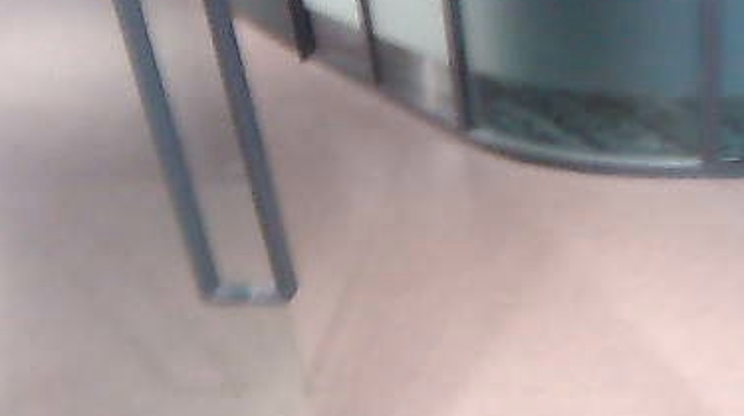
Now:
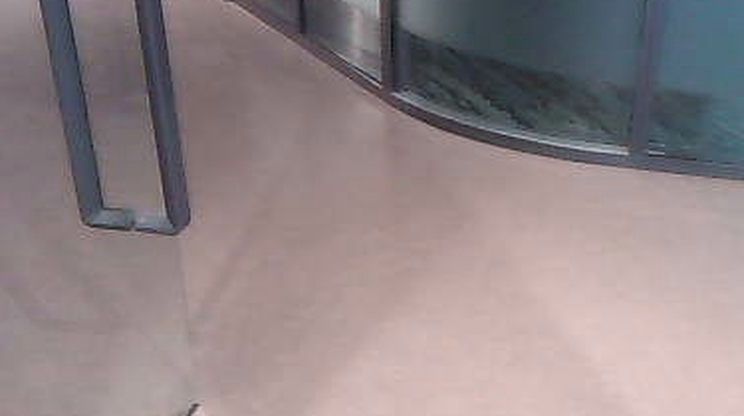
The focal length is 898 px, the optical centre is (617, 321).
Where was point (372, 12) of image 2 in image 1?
[441, 57]
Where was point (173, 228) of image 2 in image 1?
[283, 299]
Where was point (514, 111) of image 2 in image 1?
[586, 135]
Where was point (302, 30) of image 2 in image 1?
[377, 82]
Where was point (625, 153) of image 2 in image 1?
[700, 163]
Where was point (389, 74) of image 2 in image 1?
[464, 114]
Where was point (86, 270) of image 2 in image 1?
[211, 345]
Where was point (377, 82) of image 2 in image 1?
[453, 123]
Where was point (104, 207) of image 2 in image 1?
[219, 284]
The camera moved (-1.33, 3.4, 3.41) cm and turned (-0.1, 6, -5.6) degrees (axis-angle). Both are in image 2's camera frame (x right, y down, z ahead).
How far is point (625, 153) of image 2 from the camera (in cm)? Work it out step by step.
Same point in image 1: (700, 163)
Lens distortion: small
Corrected for the turn = (700, 163) rotated by (0.1, -6, 5.6) degrees = (621, 166)
Parallax in y = 166 - 153 = 13 px
Pixels from centre = 166 - 321 = -155 px
Depth = (focal length * move down - pixels from centre * move ahead) / parallax = (898 * 3.4 - (-155) * 3.41) / 13 = (3053.2 - (-528.55)) / 13 = 3581.75 / 13 = 275.5 cm
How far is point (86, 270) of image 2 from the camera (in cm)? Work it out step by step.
Same point in image 1: (211, 345)
Lens distortion: small
Corrected for the turn = (211, 345) rotated by (0.1, -6, 5.6) degrees = (91, 298)
Parallax in y = 298 - 270 = 28 px
Pixels from centre = 298 - 321 = -23 px
Depth = (focal length * move down - pixels from centre * move ahead) / parallax = (898 * 3.4 - (-23) * 3.41) / 28 = (3053.2 - (-78.43)) / 28 = 3131.63 / 28 = 111.8 cm
